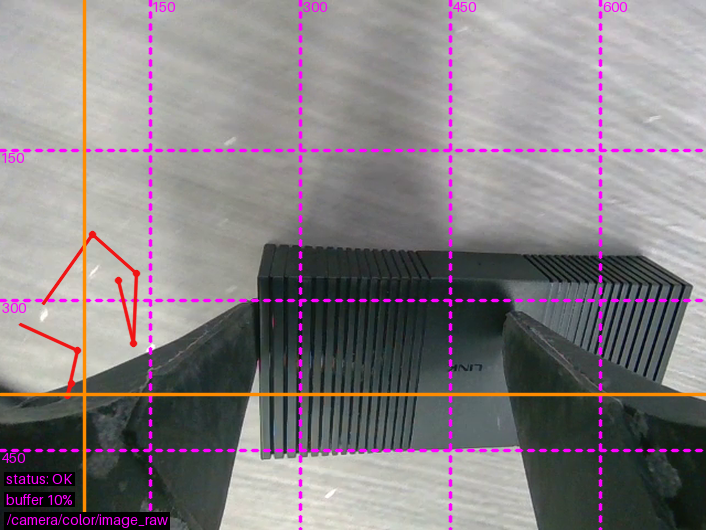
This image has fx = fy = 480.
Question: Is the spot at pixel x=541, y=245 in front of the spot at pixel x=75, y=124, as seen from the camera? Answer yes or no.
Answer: no

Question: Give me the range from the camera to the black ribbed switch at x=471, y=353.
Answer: about 0.150 meters

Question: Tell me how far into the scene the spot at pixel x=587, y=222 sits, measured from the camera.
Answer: about 0.166 meters

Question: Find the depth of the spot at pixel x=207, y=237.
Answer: about 0.159 meters

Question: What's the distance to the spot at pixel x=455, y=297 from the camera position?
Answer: about 0.144 meters

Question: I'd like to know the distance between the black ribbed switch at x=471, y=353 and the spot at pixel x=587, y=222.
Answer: about 0.066 meters

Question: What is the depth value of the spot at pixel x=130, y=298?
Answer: about 0.164 meters

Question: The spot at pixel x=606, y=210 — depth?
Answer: about 0.165 meters

